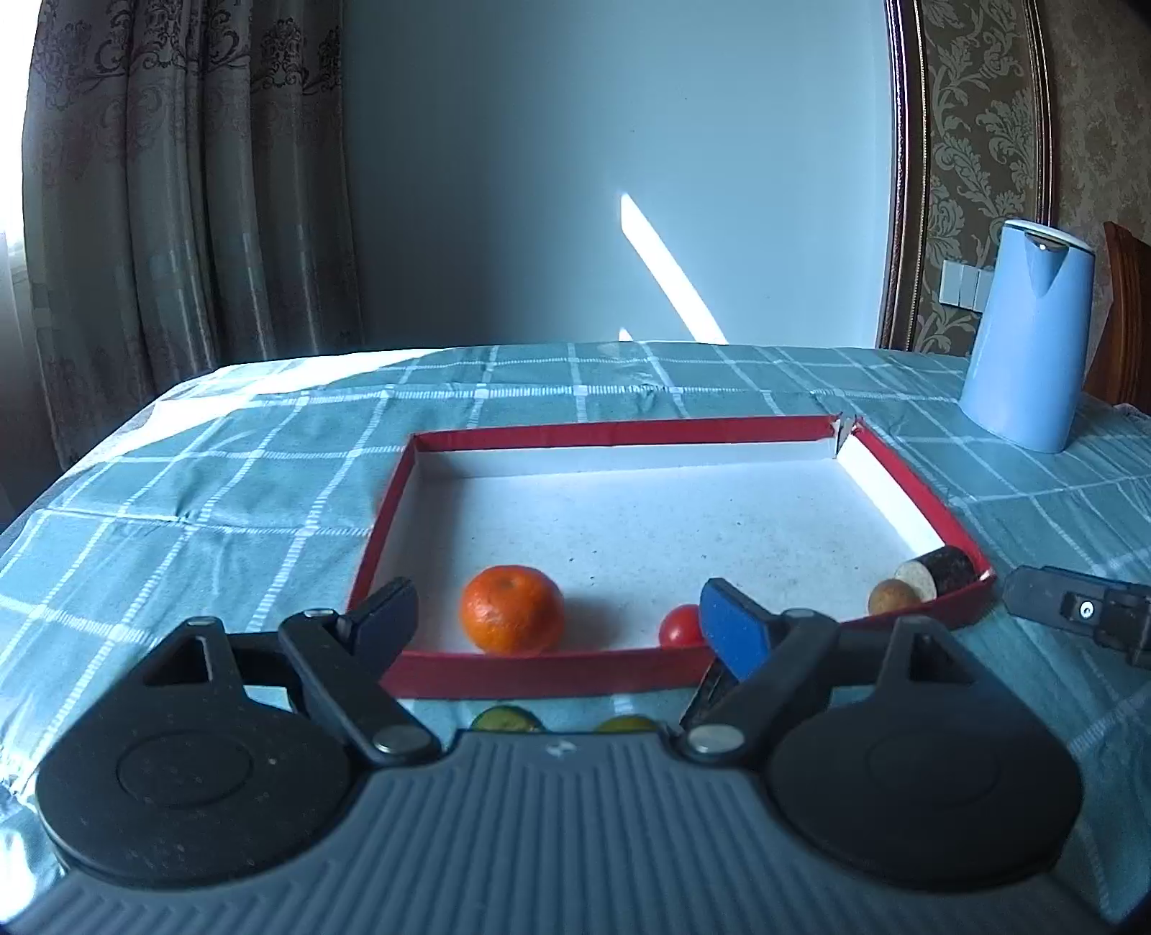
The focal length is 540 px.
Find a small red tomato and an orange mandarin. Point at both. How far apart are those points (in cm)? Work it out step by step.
Small red tomato: pixel (680, 626), depth ≈ 21.3 cm
Orange mandarin: pixel (513, 608), depth ≈ 21.0 cm
Offset in the image plane ≈ 7.0 cm
Depth offset = 21.3 - 21.0 = 0.3 cm
Straight-line distance = √(offset in the image plane² + depth offset²) = √(7.0² + 0.3²) = 7.0 cm
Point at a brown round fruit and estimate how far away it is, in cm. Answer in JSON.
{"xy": [893, 595], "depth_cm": 21.6}
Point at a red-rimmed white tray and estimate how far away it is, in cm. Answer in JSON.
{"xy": [619, 432], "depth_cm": 35.9}
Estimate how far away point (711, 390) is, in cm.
49.4
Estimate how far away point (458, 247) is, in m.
1.16
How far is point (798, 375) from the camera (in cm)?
54.7
